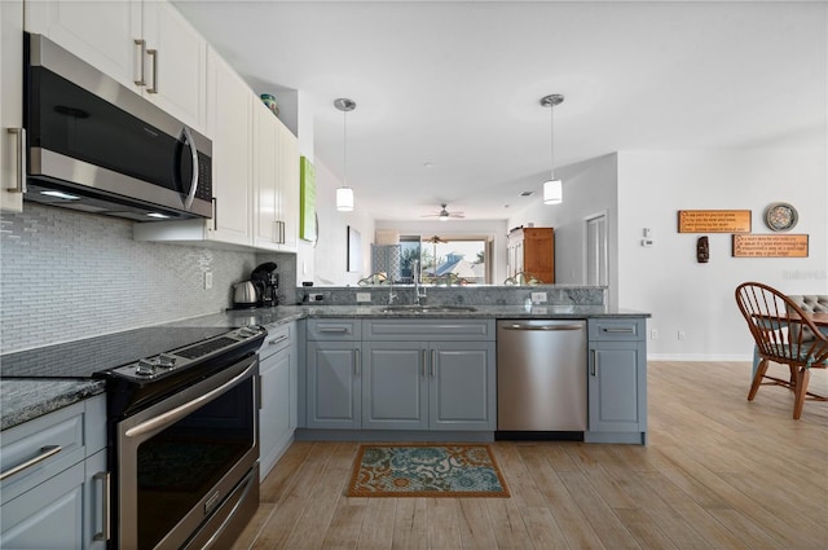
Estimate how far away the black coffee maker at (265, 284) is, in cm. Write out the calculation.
Endpoints: (264, 262), (264, 306)
Real size ≈ 32.8 cm
Size in pixels = 306 - 262 = 44 px
Focal length ≈ 390 px
Depth = focal length * real size / size in pixels = 390 * 32.8 / 44 = 290.7 cm
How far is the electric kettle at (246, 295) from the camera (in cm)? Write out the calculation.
Endpoints: (245, 280), (245, 308)
Real size ≈ 19.0 cm
Size in pixels = 308 - 280 = 28 px
Depth = focal length * real size / size in pixels = 390 * 19.0 / 28 = 264.6 cm
